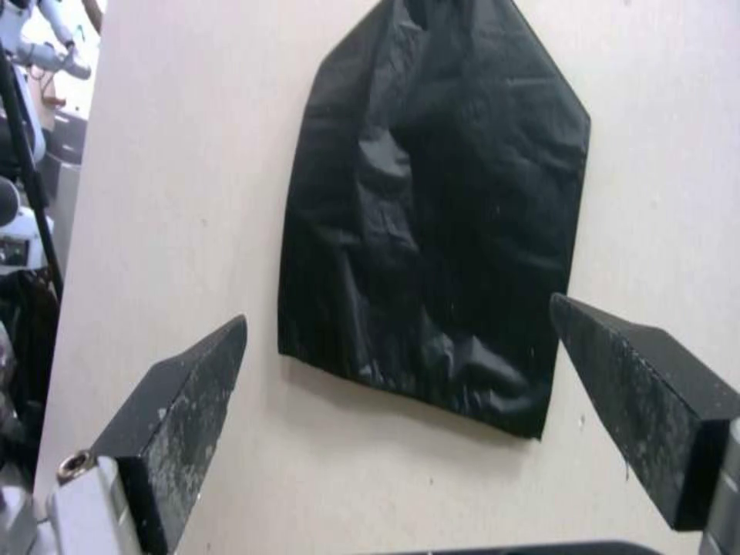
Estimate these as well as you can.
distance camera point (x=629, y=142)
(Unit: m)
Estimated at 0.341 metres.

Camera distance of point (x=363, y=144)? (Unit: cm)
Roughly 39.8 centimetres from the viewpoint.

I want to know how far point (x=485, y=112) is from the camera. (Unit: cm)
I'd estimate 36.3 centimetres.

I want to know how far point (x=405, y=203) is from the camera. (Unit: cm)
The depth is 38.8 centimetres.

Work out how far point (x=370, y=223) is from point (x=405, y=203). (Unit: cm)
~4.0 centimetres

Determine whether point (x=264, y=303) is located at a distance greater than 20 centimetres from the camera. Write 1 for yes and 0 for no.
1

